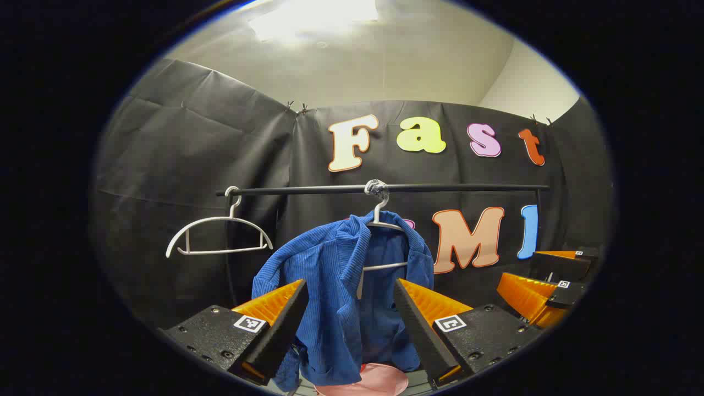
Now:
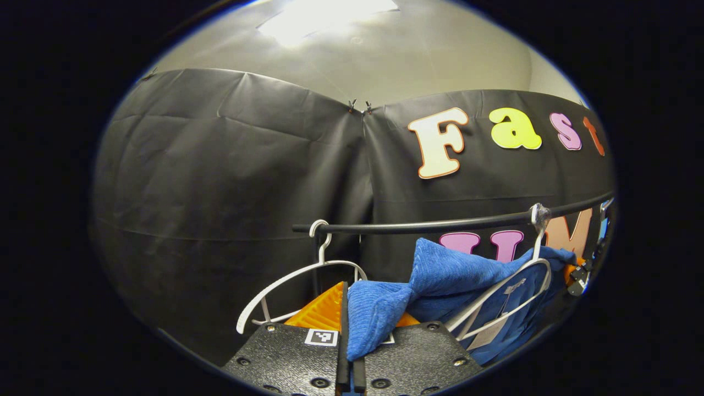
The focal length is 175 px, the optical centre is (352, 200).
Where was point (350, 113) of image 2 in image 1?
[285, 112]
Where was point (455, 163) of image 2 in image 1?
[358, 160]
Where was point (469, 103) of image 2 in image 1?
[388, 111]
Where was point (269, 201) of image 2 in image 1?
[204, 176]
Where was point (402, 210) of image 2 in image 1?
[310, 197]
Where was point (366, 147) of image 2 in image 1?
[291, 142]
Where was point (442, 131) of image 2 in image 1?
[354, 133]
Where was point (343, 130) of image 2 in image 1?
[274, 126]
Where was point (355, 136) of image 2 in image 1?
[283, 132]
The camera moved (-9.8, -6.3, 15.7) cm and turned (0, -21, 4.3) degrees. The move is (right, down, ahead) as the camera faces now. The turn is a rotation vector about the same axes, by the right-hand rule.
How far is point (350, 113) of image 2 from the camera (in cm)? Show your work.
In image 1: (285, 112)
Lens distortion: too large to triangulate
Depth ≈ 87.1 cm
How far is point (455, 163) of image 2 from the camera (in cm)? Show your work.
In image 1: (358, 160)
Lens distortion: too large to triangulate
Depth ≈ 57.8 cm
